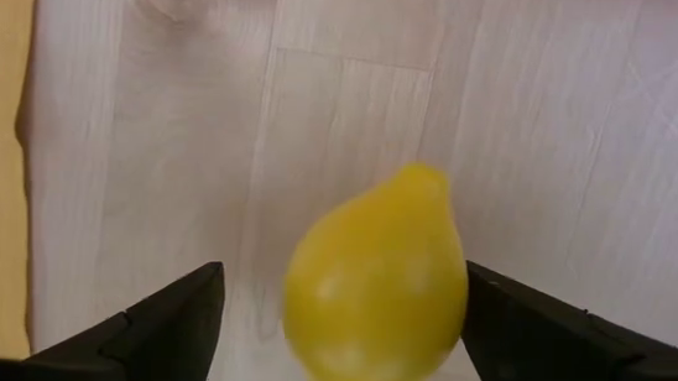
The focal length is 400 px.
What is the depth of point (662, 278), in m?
0.112
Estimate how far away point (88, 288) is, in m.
0.132
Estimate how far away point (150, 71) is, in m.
0.117
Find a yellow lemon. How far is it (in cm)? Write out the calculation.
Position in the image: (377, 286)
Edge pixels: (283, 305), (466, 266)
Size in pixels = √((466 − 283)² + (305 − 266)²) = 187 px
True size ≈ 4.5 cm
Depth = focal length × true size / size in pixels = 400 × 4.5 / 187 = 9.6 cm
